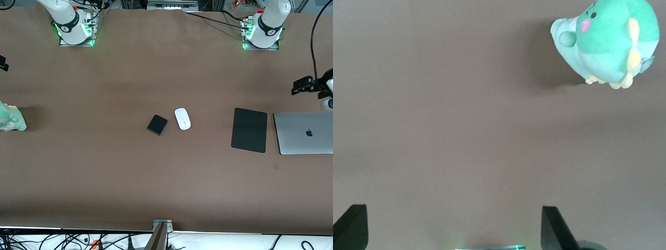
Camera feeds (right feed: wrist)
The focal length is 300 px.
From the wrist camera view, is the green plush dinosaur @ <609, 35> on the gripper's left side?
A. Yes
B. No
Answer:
B
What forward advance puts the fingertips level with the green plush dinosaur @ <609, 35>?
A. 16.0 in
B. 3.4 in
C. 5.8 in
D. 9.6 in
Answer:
D
